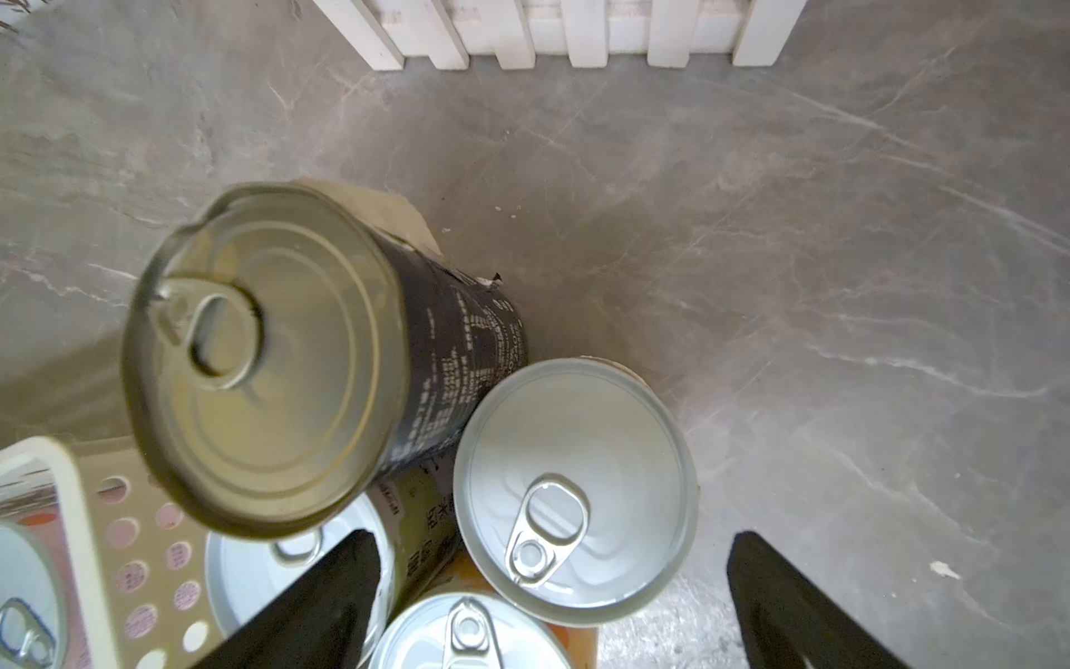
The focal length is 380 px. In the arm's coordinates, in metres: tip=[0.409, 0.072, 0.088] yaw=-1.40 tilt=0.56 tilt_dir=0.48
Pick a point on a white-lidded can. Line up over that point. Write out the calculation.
White-lidded can: pixel (576, 493)
Spot straight below the gripper: (562, 516)
Error right in the picture ~ 0.004 m
Error up in the picture ~ 0.007 m
Picture right, in the arm's axes = (cos(yaw), sin(yaw)) = (cos(-1.40), sin(-1.40)) = (0.170, -0.985)
Picture up, in the arm's axes = (-sin(yaw), cos(yaw)) = (0.985, 0.170)
Move = error right * picture right + error up * picture up = 0.004 * (0.170, -0.985) + 0.007 * (0.985, 0.170) = (0.008, -0.003) m
Goal = tip + move = (0.409, 0.072) + (0.008, -0.003) = (0.417, 0.069) m
Length of the move = sqrt(0.008**2 + (-0.003)**2) = 0.009 m
Lined up before the move (within 0.02 m)? 0.009 < 0.02, so yes
